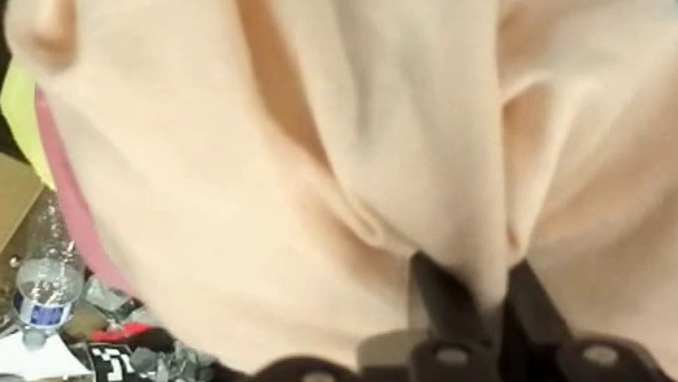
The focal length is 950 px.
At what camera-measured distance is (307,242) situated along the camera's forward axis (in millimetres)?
164

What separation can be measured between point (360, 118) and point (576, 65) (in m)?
0.037

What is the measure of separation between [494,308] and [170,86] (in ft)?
0.218

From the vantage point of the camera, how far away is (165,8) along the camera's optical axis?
6.50 inches

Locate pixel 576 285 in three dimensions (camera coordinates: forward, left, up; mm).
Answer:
(164, -40, -16)

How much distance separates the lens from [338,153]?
159 mm

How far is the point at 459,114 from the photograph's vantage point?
0.502ft

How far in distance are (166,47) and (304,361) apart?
0.223ft

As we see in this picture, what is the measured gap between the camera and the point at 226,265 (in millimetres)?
169

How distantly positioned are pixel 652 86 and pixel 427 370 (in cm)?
7.2

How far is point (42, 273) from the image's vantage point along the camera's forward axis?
954 mm

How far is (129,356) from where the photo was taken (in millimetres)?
1074

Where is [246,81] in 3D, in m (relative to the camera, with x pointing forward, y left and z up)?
(0.164, 0.016, 0.019)

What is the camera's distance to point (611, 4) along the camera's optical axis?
0.166 m

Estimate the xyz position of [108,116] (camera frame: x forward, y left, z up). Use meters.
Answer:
(0.166, 0.041, 0.013)

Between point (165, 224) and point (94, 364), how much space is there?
97.1 centimetres

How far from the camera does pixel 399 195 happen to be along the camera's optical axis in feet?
0.515

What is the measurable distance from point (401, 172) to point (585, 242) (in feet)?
0.118
